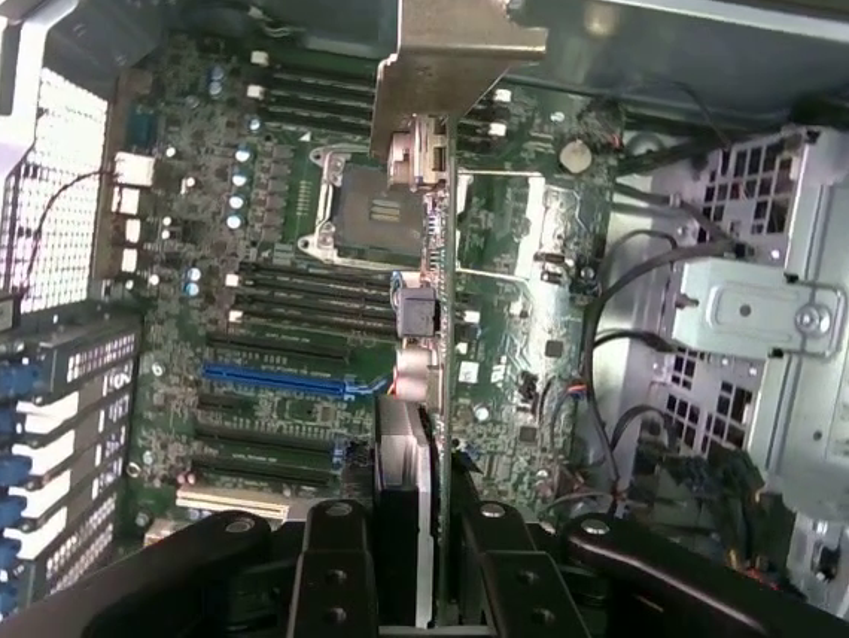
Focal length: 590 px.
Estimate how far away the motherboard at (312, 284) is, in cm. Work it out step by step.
True size ~ 29.6 cm
Opposite edges: (127, 283), (596, 287)
Size in pixels = sqrt((596 - 127)**2 + (287 - 283)**2) = 469 px
Distance from the camera = focal length * true size / size in pixels = 590 * 29.6 / 469 = 37.2 cm
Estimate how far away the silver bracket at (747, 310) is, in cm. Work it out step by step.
True size ~ 8.6 cm
Opposite edges: (682, 299), (842, 327)
Size in pixels = sqrt((842 - 682)**2 + (327 - 299)**2) = 162 px
Distance from the camera = focal length * true size / size in pixels = 590 * 8.6 / 162 = 31.3 cm
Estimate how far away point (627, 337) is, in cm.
39.1
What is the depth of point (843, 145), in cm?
29.6
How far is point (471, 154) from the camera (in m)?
0.367
